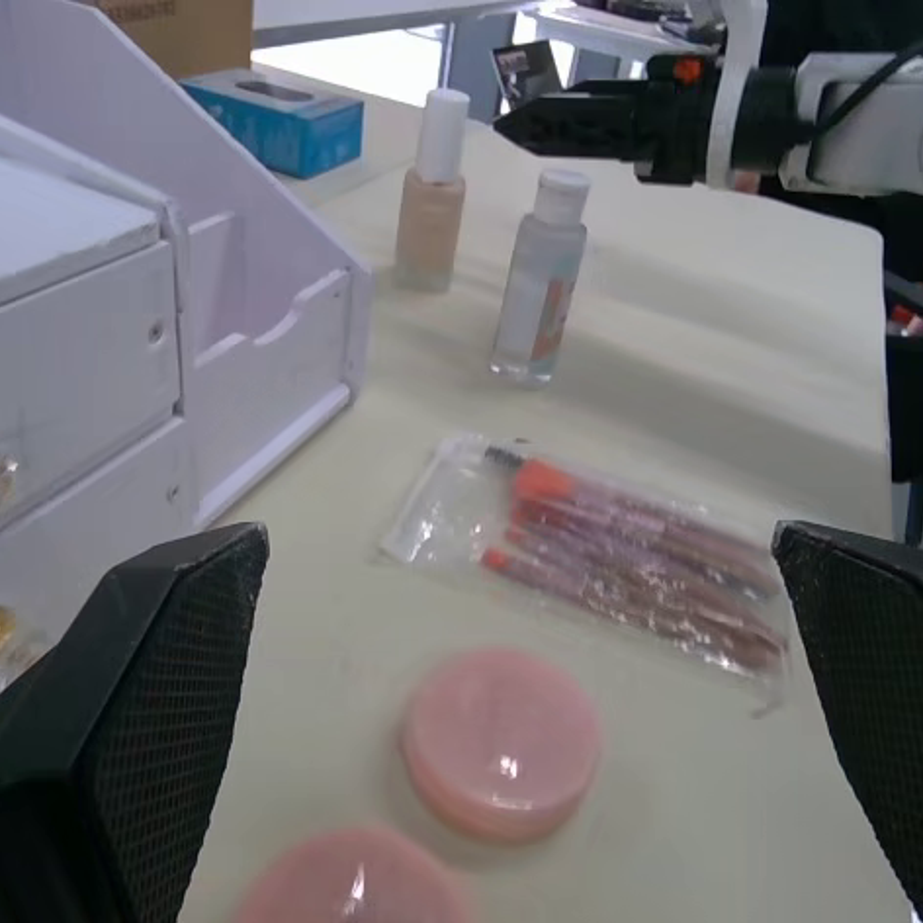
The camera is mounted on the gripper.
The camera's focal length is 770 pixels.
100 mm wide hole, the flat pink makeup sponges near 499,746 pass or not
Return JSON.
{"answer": true}
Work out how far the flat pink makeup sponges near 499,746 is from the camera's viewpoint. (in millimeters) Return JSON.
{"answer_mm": 218}
